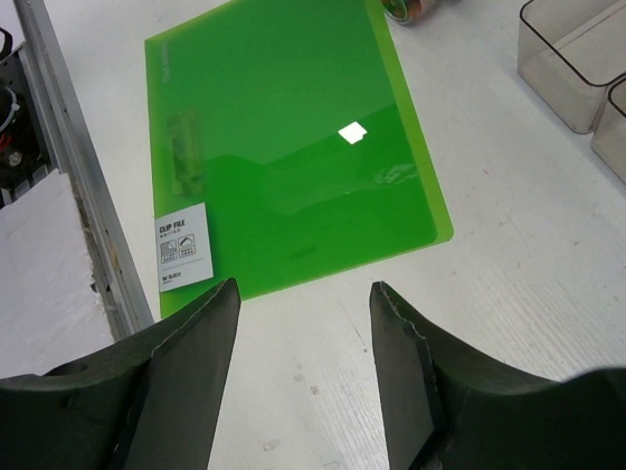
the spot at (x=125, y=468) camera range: 3 inches
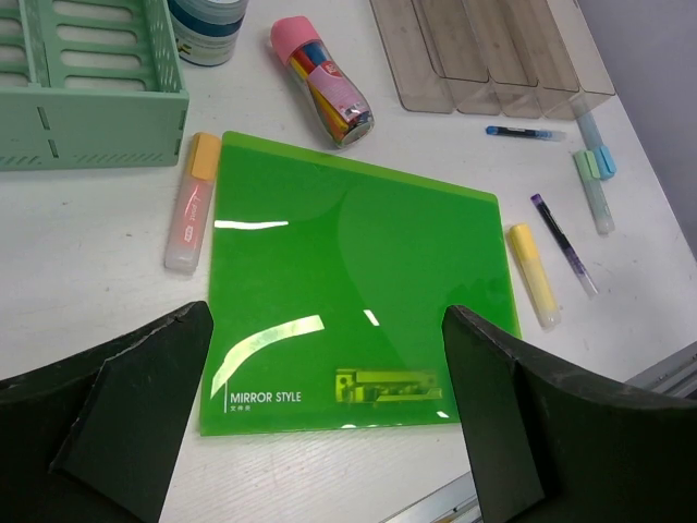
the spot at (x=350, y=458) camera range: 13 inches
